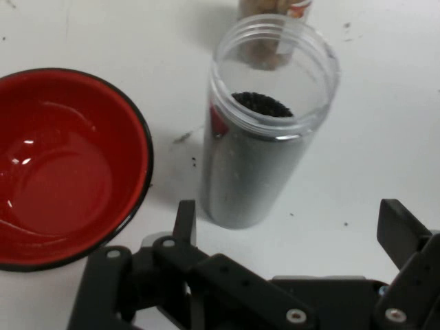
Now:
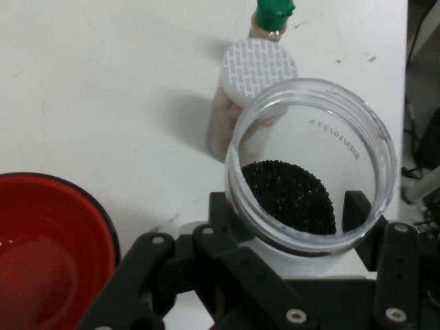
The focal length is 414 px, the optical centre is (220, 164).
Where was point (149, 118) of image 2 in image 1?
[175, 30]
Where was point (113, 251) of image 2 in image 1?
[145, 143]
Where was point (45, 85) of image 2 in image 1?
out of view
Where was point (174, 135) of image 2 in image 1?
[202, 46]
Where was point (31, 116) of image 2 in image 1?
[57, 32]
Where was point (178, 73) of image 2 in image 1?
out of view
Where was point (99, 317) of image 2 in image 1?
on the gripper
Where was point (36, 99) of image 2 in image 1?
[61, 15]
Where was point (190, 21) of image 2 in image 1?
out of view
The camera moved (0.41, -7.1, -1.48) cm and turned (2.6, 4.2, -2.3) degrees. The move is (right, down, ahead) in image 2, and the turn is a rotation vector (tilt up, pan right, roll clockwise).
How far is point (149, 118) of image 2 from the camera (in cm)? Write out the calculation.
In image 1: (175, 30)
Lens distortion: small
Without the rotation = (175, 30) rotated by (-2.6, -4.2, 2.3) degrees = (150, 47)
Shift in y = 47 - 118 = -71 px
Pixels from centre = 47 - 164 = -117 px
Depth = (focal length * move down - pixels from centre * move ahead) / shift = (414 * (-7.1) - (-117) * (-1.48)) / (-71) = (-2939.4 - 173.16) / (-71) = -3112.56 / (-71) = 43.8 cm
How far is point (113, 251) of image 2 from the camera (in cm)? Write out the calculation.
In image 1: (145, 143)
Lens distortion: small
Without the rotation = (145, 143) rotated by (-2.6, -4.2, 2.3) degrees = (114, 158)
Shift in y = 158 - 251 = -93 px
Pixels from centre = 158 - 164 = -6 px
Depth = (focal length * move down - pixels from centre * move ahead) / shift = (414 * (-7.1) - (-6) * (-1.48)) / (-93) = (-2939.4 - 8.88) / (-93) = -2948.28 / (-93) = 31.7 cm
